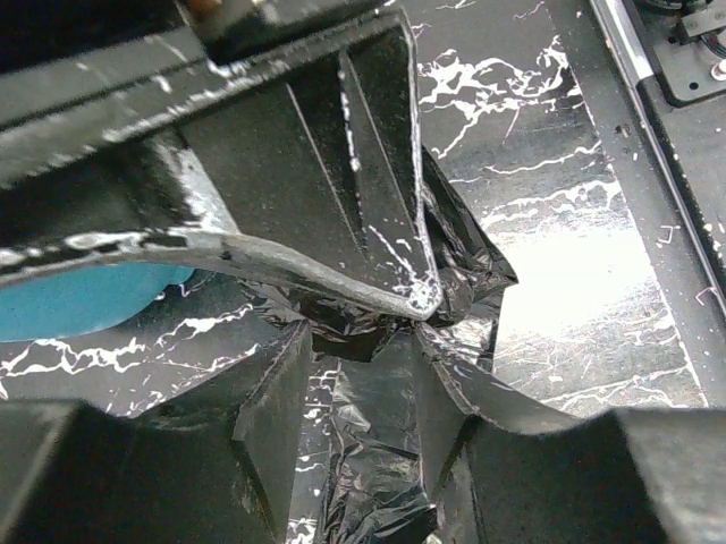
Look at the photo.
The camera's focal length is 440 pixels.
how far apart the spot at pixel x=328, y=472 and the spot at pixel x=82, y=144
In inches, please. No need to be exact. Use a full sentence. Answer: Going straight from the spot at pixel x=328, y=472 to the spot at pixel x=82, y=144 covers 13 inches.
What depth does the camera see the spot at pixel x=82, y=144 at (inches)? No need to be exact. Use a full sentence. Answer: Seen from the camera, the spot at pixel x=82, y=144 lies at a depth of 2 inches.
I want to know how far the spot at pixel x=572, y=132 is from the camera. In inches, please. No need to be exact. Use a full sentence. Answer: The spot at pixel x=572, y=132 lies at roughly 14 inches from the camera.
